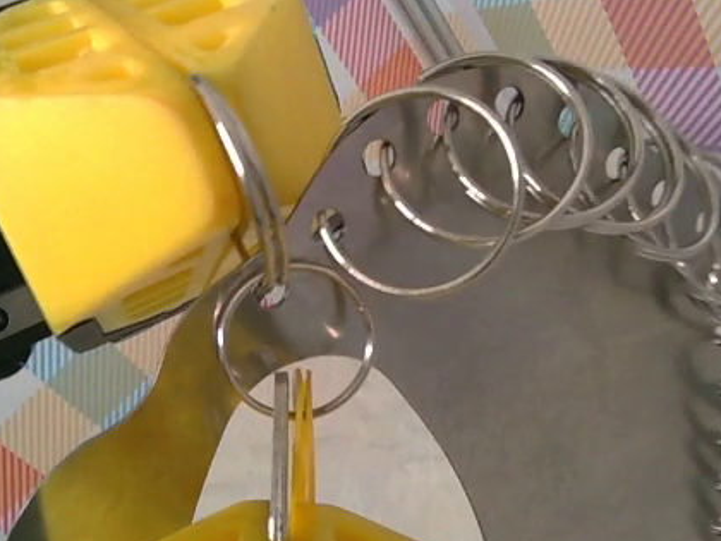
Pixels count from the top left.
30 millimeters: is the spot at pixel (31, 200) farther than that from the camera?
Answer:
Yep
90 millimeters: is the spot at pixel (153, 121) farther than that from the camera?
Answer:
Nope
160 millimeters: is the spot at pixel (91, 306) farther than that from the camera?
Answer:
Nope
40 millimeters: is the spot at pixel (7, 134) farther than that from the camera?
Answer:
Yep
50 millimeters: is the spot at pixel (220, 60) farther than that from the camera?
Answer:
Yep
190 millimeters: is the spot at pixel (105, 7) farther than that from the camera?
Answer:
Nope
